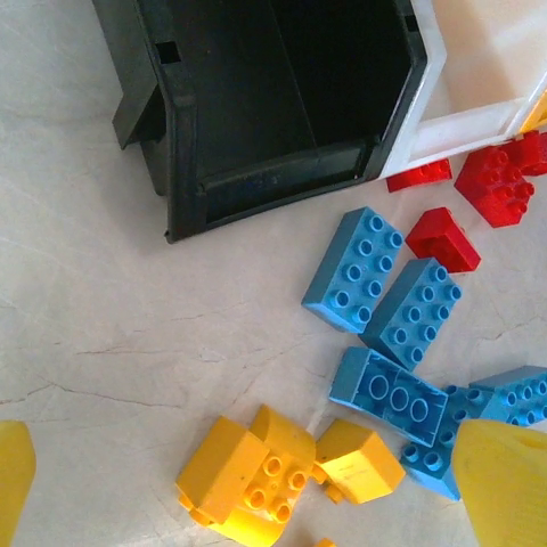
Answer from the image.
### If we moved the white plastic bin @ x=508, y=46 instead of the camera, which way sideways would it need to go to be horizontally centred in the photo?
left

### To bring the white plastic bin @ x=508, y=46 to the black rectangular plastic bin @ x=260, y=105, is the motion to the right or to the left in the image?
left

